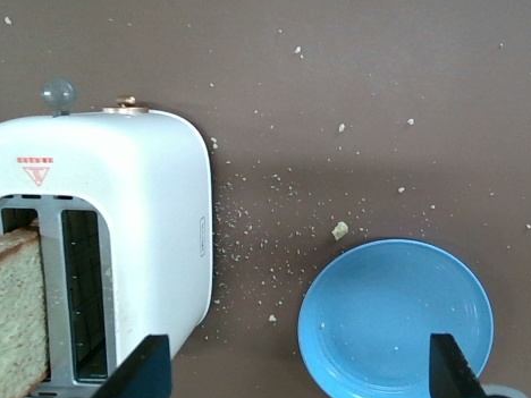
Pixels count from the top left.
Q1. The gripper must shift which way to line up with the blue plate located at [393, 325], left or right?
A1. right

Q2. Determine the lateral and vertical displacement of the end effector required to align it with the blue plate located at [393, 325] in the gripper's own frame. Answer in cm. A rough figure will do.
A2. 8 centimeters to the right, 12 centimeters down

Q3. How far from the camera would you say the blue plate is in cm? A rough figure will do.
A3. 46 centimeters

